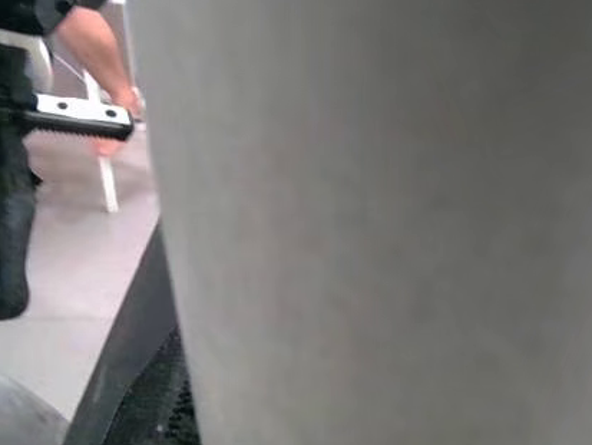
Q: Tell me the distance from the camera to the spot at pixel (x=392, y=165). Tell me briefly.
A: 0.044 m, roughly.
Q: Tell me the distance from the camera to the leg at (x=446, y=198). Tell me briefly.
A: 0.044 m, roughly.
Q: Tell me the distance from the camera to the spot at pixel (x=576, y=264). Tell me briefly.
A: 0.045 m, roughly.
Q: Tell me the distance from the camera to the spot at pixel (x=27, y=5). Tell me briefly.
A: 0.188 m, roughly.
